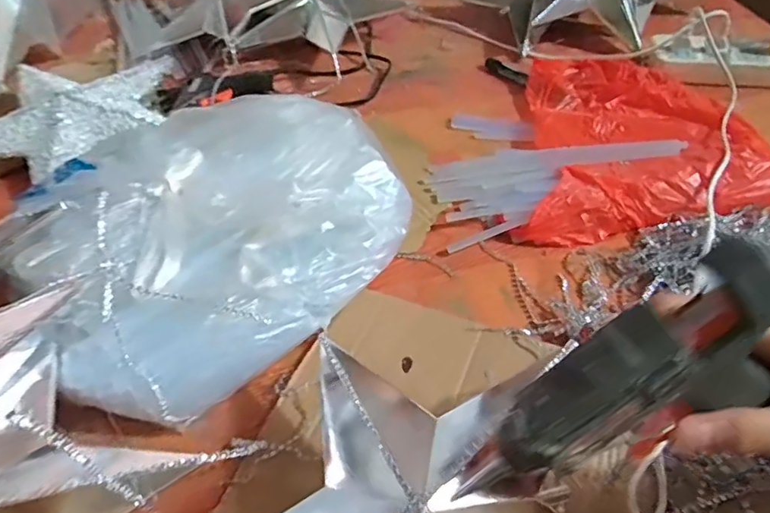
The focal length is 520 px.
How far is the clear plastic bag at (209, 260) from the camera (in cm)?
43.1
